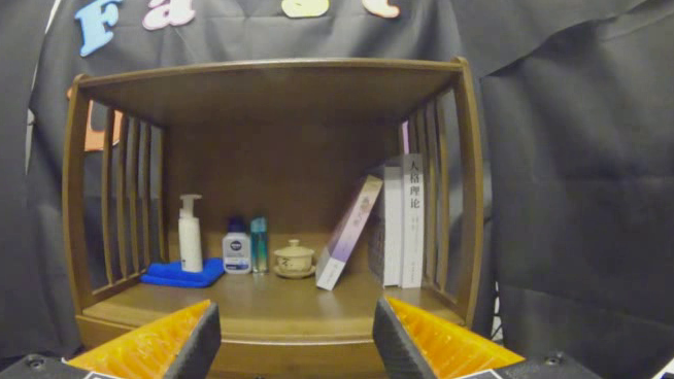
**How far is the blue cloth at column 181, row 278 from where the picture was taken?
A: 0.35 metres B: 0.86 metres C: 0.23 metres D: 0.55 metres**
D: 0.55 metres

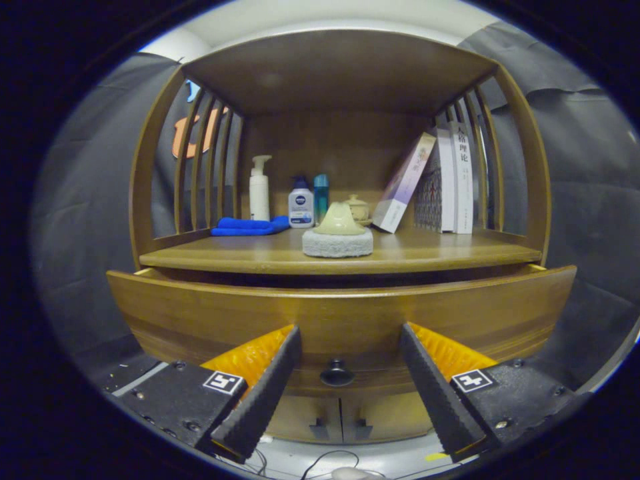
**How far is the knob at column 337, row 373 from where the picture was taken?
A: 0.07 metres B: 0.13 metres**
B: 0.13 metres

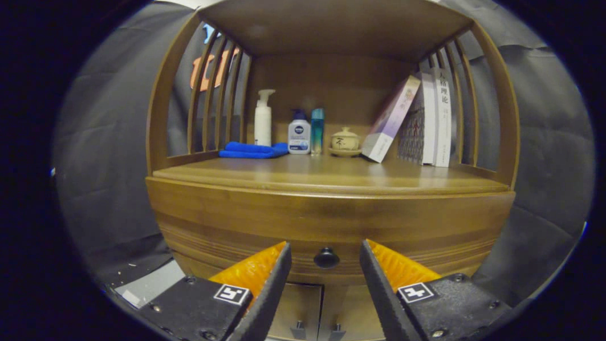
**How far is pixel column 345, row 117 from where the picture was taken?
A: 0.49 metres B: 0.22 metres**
A: 0.49 metres

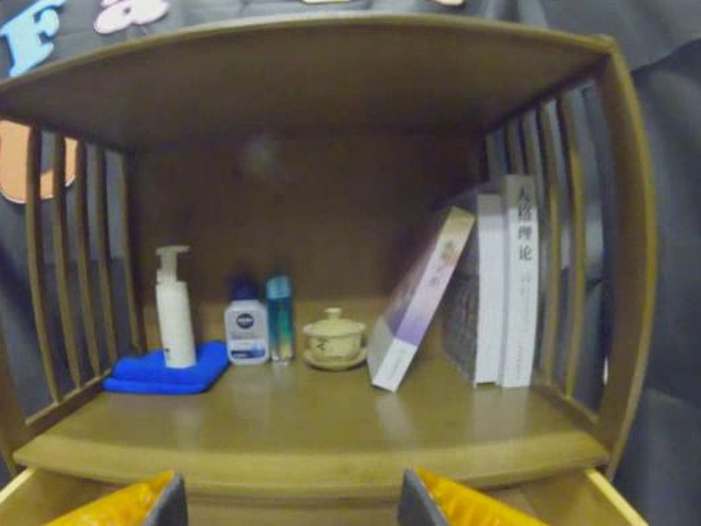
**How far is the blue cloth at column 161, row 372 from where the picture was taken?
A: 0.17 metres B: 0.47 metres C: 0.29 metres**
B: 0.47 metres

